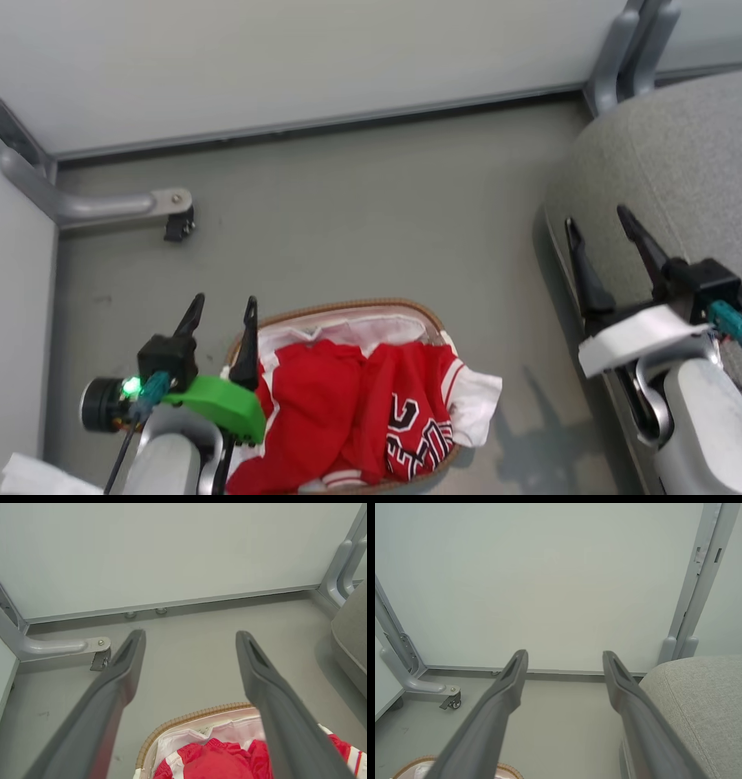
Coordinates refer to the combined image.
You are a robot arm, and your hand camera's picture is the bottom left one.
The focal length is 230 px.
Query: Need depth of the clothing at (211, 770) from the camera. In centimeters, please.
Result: 32.3 cm
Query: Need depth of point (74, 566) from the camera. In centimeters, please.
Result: 52.6 cm
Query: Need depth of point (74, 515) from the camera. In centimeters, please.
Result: 44.5 cm
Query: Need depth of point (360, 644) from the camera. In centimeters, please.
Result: 48.2 cm
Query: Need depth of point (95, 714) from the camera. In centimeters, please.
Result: 6.9 cm
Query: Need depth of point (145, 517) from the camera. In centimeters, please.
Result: 47.9 cm
